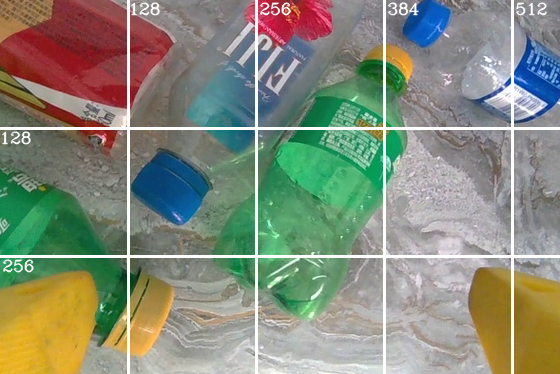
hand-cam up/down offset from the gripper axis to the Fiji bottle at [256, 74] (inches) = 1.2 up
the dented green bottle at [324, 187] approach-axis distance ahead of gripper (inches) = 3.0
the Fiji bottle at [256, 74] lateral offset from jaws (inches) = 0.4 left
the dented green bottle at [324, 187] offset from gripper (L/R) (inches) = 0.8 right
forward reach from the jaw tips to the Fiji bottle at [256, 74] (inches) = 3.9
